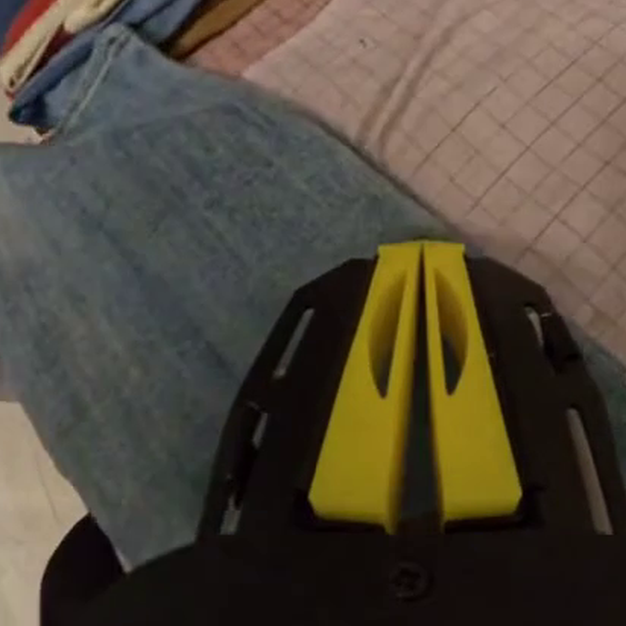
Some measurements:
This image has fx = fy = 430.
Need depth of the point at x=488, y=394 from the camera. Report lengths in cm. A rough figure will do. The depth is 7 centimetres.
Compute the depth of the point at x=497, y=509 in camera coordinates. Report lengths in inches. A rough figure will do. I'd estimate 2 inches.
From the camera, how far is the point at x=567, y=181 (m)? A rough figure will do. Depth: 0.13 metres.
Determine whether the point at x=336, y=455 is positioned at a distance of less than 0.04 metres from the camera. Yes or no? no
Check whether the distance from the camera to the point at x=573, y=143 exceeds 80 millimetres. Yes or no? yes
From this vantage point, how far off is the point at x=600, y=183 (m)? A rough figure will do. Somewhere near 0.13 metres.
